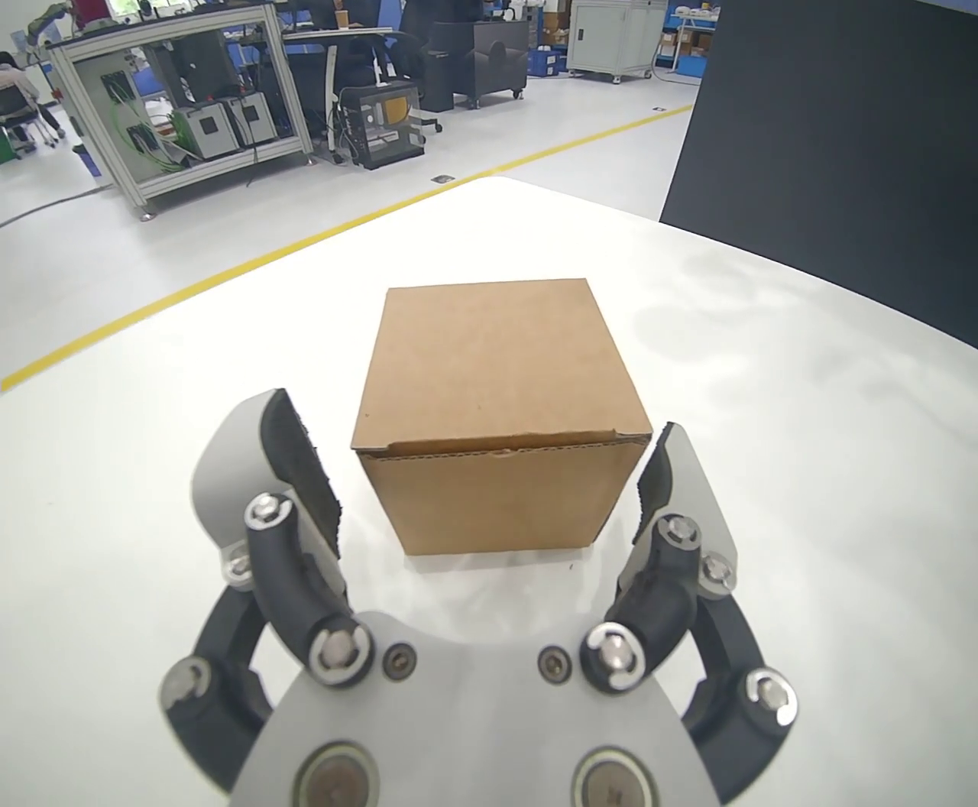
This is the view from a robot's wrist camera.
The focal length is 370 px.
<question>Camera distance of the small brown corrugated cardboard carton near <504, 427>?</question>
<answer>Measured from the camera, the small brown corrugated cardboard carton near <504, 427> is 9.9 cm away.</answer>
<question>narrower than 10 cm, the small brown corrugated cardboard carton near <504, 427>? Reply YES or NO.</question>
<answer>YES</answer>
